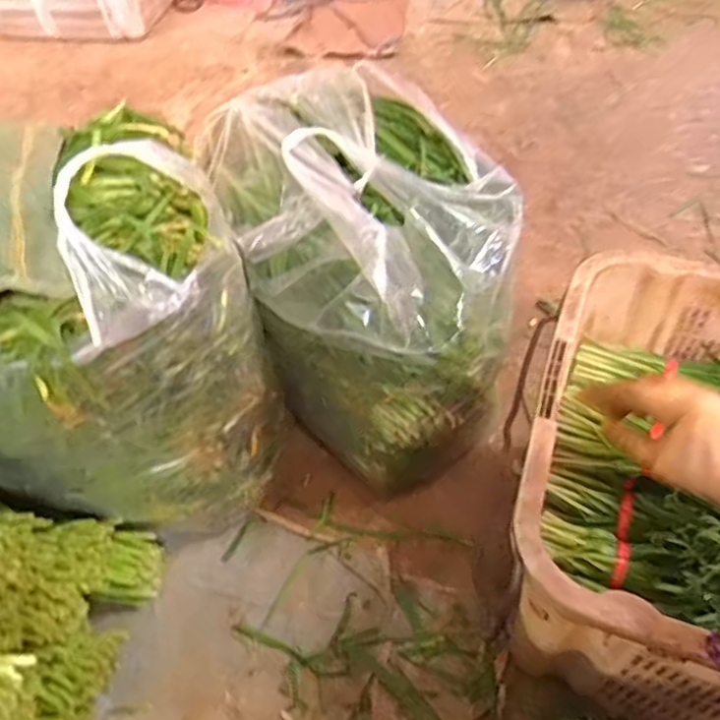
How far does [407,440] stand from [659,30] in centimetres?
160.5

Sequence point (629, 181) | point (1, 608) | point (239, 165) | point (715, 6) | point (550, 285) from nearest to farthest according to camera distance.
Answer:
point (1, 608)
point (239, 165)
point (550, 285)
point (629, 181)
point (715, 6)

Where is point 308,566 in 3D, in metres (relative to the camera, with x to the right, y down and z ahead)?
(-0.074, 0.294, 0.908)

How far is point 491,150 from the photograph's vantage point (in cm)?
143.3

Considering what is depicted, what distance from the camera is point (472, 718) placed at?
774 millimetres

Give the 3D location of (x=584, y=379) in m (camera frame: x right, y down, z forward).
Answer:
(0.289, 0.025, 0.820)

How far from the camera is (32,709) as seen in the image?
28.86 inches

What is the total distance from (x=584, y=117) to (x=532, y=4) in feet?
2.021

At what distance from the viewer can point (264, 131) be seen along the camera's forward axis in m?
0.855

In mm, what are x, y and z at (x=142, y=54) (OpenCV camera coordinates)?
(-665, -932, 1946)

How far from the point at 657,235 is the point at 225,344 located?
0.974 metres

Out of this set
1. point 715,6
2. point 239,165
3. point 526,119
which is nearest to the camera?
point 239,165

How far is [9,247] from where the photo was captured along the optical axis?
1.959 feet

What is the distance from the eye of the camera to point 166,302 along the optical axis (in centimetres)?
58.4

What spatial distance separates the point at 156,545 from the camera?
2.938 feet

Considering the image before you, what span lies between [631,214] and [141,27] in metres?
1.556

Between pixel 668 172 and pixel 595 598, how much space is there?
1.166 m

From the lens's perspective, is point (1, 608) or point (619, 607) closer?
point (619, 607)

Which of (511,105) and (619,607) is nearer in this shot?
(619,607)

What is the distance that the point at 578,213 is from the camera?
1.351 metres

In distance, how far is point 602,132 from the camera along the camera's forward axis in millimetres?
1506

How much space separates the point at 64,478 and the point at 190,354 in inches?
9.09

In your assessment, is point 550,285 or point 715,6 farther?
point 715,6
